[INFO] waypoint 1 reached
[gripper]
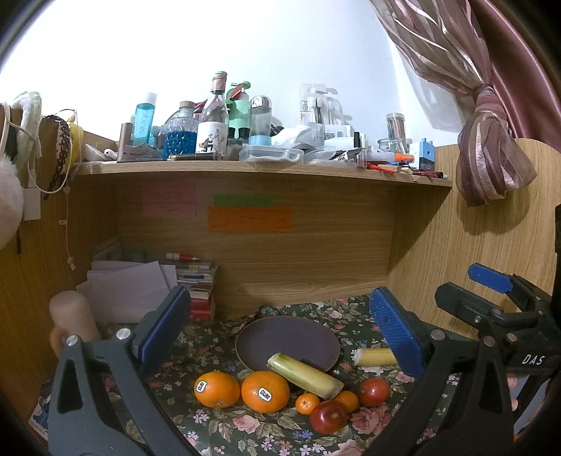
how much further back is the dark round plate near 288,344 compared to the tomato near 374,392 7 inches
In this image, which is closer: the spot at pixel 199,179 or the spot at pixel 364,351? the spot at pixel 364,351
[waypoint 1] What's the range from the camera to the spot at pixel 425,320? 17 inches
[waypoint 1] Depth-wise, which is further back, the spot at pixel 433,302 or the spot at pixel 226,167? the spot at pixel 433,302
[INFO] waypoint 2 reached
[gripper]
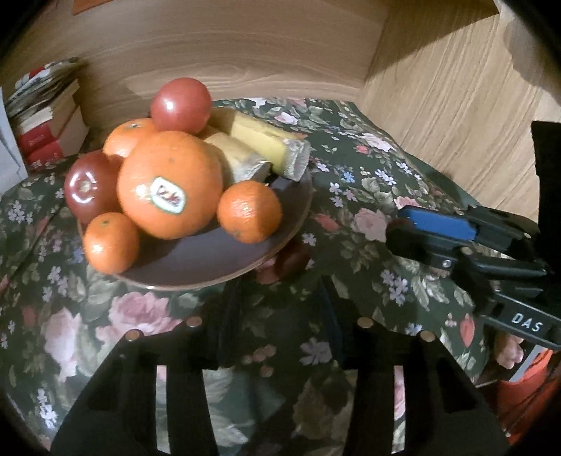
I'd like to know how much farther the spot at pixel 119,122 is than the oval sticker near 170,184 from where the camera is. 5 inches
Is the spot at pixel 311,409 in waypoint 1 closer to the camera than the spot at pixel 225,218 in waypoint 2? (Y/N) N
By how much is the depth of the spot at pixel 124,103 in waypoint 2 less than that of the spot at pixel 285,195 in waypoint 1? 12 inches
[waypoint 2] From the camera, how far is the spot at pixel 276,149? 6 inches
